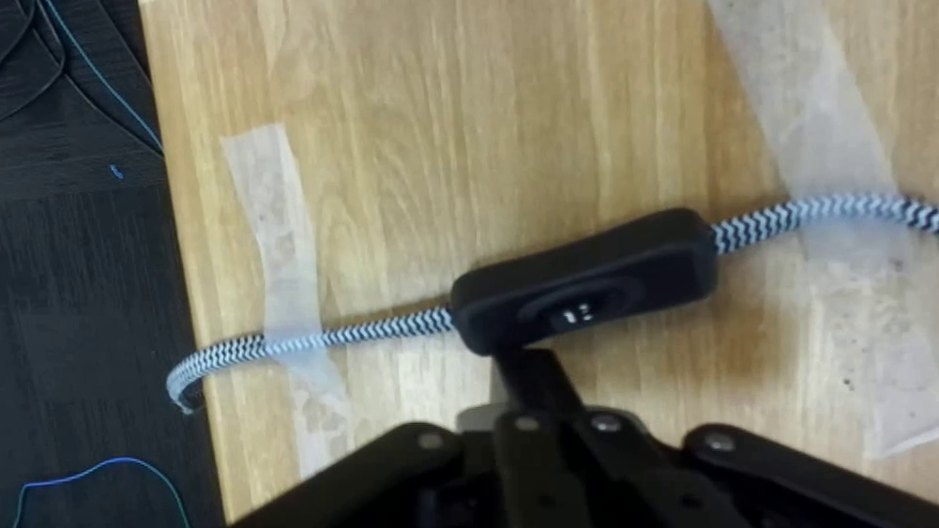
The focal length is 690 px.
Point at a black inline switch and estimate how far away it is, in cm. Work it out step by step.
Position in the image: (637, 269)
Opposite edges: (453, 320), (713, 245)
Size in pixels = √((713 - 453)² + (320 - 245)²) = 271 px
Real size ≈ 5.6 cm
Distance = focal length × real size / size in pixels = 690 × 5.6 / 271 = 14.3 cm
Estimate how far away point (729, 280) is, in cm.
15.7
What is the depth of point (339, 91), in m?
0.17
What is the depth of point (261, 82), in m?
0.18
